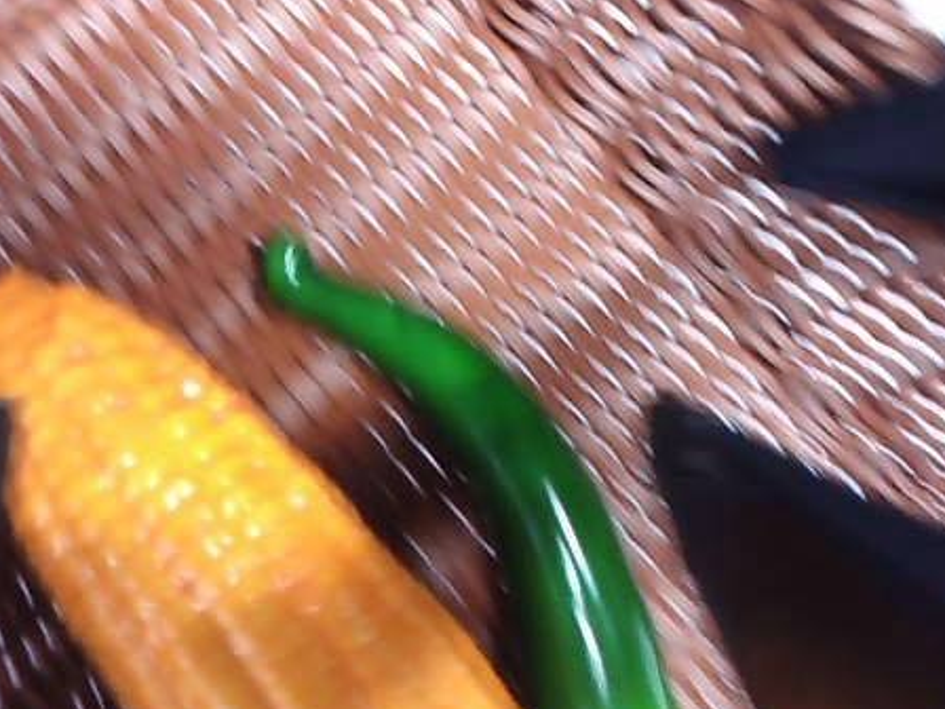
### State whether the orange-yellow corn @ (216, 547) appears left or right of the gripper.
left

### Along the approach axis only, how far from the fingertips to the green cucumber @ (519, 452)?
4.9 centimeters

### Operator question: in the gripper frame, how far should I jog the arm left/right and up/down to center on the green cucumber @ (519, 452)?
3.4 centimeters right, 3.0 centimeters down

